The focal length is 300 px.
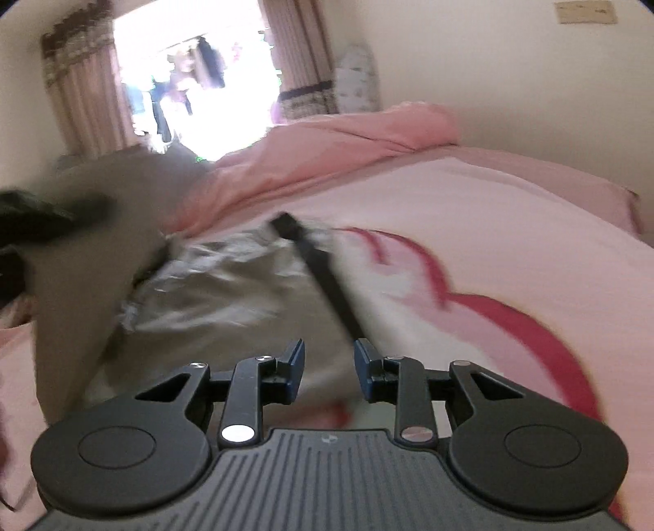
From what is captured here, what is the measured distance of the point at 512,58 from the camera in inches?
32.41

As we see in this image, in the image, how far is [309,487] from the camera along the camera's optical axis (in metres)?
0.043

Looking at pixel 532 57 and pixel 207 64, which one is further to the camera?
pixel 207 64

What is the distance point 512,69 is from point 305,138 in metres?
0.948

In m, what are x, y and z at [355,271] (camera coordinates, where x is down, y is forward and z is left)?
(-0.006, 0.333, -0.026)

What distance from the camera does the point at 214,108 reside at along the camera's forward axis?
2.646 metres

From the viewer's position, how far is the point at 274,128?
82.6 centimetres

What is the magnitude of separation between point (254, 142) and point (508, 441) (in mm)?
919

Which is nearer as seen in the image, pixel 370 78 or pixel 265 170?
pixel 265 170

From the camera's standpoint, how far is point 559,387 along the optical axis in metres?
0.149

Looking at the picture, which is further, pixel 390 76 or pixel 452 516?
pixel 390 76

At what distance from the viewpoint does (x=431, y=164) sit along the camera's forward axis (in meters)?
0.587

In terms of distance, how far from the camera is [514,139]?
1058mm

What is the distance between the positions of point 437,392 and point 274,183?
70.4 cm

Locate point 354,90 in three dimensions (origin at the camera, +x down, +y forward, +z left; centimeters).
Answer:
(-144.8, 204.3, -17.7)

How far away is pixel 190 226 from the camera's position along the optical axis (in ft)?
2.232

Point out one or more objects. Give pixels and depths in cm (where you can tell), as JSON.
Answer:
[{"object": "garment", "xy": [229, 294]}, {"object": "bright window", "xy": [195, 81]}, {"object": "black strap", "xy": [323, 277], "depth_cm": 27.7}, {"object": "bunched pink duvet", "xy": [347, 134], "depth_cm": 74.6}, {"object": "pink sheet", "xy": [490, 228], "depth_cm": 32.9}]

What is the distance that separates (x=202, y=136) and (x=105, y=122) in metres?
1.224
